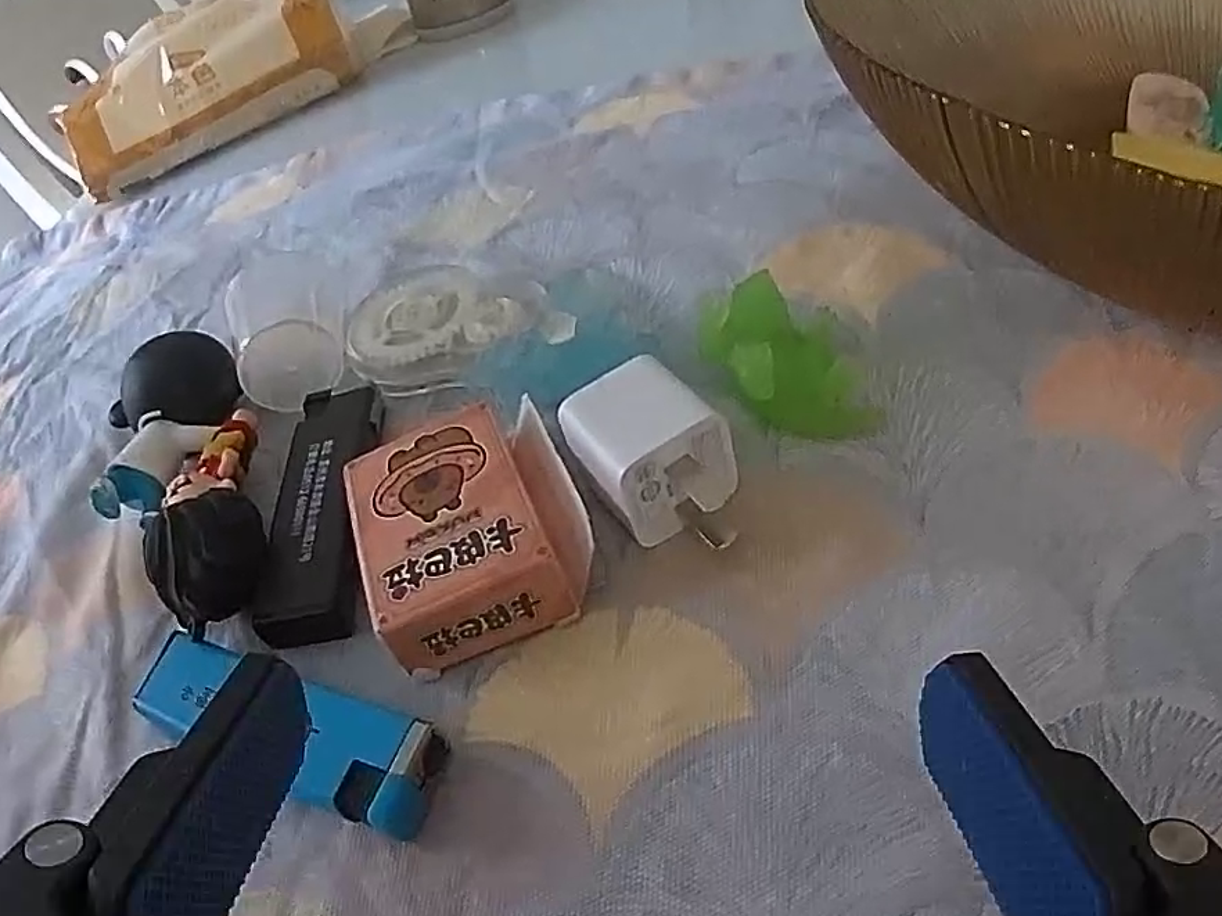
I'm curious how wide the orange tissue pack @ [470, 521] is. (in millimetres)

49mm

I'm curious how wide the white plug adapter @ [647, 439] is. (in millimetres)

29mm

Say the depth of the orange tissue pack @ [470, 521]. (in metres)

0.177m

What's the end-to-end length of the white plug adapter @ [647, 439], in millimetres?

45mm

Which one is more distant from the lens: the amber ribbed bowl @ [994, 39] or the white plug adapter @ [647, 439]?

The amber ribbed bowl

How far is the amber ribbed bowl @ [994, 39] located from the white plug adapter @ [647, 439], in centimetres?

22.6cm

